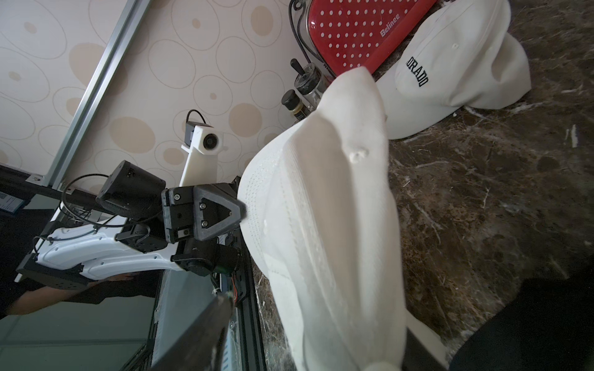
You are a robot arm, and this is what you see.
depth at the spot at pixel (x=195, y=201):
0.27 m
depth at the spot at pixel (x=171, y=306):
0.72 m
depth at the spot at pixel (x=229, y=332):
0.46 m
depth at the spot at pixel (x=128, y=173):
0.28 m
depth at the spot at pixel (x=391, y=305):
0.06 m
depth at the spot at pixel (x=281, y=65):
0.60 m
